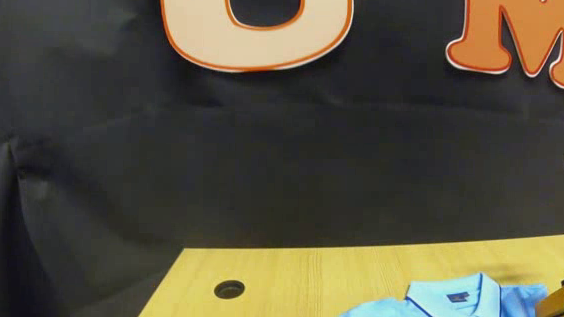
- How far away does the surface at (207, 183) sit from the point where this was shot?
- About 580 mm.
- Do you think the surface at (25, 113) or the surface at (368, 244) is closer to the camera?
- The surface at (25, 113).
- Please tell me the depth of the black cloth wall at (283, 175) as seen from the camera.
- About 565 mm.
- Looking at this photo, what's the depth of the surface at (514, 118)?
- About 451 mm.
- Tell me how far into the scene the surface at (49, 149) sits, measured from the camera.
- About 450 mm.
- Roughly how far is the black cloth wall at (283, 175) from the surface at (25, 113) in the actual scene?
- About 481 mm.
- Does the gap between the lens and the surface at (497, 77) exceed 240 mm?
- Yep.
